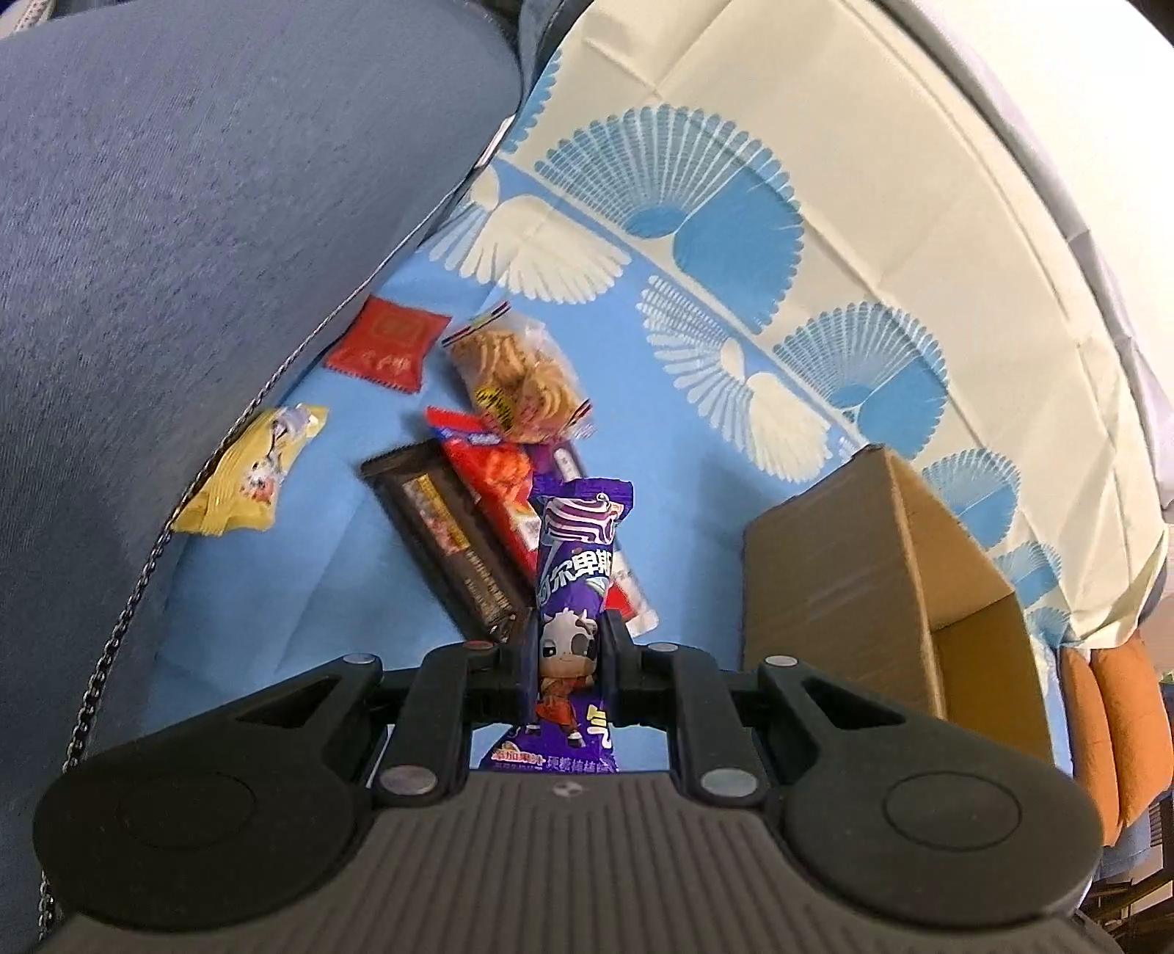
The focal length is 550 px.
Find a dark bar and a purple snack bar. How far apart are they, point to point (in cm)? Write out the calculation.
Dark bar: at (448, 536), depth ≈ 24.3 cm
Purple snack bar: at (577, 566), depth ≈ 15.2 cm
Difference in the image plane ≈ 5.7 cm
Depth difference = 24.3 − 15.2 = 9.1 cm
Straight-line distance = √(difference in the image plane² + depth difference²) = √(5.7² + 9.1²) = 10.7 cm
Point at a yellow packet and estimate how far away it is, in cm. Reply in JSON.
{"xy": [250, 470], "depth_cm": 17.1}
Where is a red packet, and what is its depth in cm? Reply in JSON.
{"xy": [389, 342], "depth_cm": 29.7}
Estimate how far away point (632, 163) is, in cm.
42.6
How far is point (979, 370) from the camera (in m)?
0.528
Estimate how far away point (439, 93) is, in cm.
23.6
